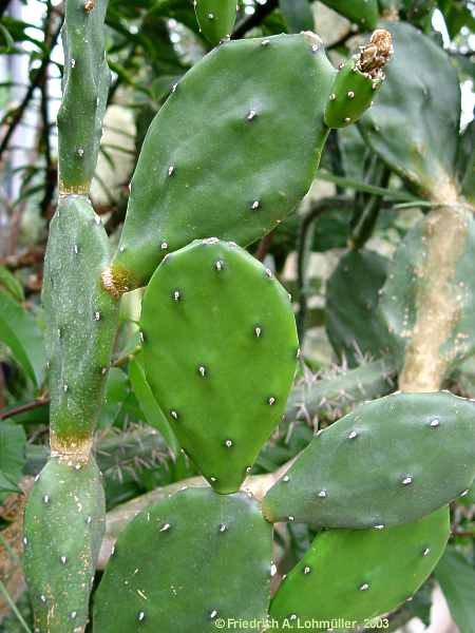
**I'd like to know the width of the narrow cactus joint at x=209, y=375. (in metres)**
0.087 metres

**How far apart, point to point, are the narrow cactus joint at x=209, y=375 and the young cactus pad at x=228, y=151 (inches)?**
5.3 inches

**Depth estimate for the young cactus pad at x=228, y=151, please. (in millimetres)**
680 millimetres

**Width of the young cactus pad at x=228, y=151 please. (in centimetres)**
9.8 centimetres

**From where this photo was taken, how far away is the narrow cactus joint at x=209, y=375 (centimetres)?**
64.9 centimetres

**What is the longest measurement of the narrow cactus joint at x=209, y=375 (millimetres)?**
143 millimetres

